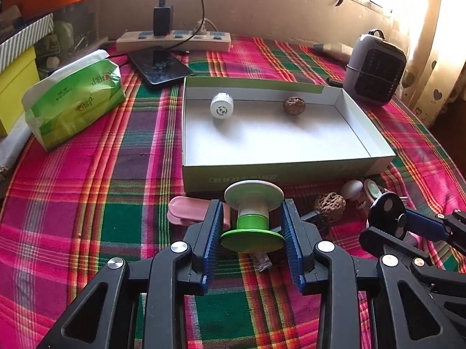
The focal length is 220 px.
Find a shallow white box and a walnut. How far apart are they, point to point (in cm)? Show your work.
Shallow white box: pixel (330, 142), depth ≈ 26.7 cm
Walnut: pixel (293, 105), depth ≈ 27.4 cm
Offset across the image ≈ 6.7 cm
Depth offset = 27.4 − 26.7 = 0.7 cm
Straight-line distance = √(offset across the image² + depth offset²) = √(6.7² + 0.7²) = 6.7 cm
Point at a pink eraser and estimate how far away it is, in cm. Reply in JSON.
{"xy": [184, 210], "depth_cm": 14.5}
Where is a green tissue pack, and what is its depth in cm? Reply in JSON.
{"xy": [92, 83], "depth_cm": 20.4}
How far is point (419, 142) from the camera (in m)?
0.34
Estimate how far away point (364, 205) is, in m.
0.20
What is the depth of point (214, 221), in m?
0.10
